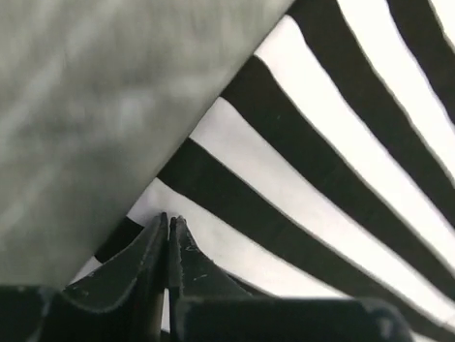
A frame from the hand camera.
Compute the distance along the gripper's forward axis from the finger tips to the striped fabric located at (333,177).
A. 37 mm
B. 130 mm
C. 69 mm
A
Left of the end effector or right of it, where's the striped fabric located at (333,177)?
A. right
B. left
A
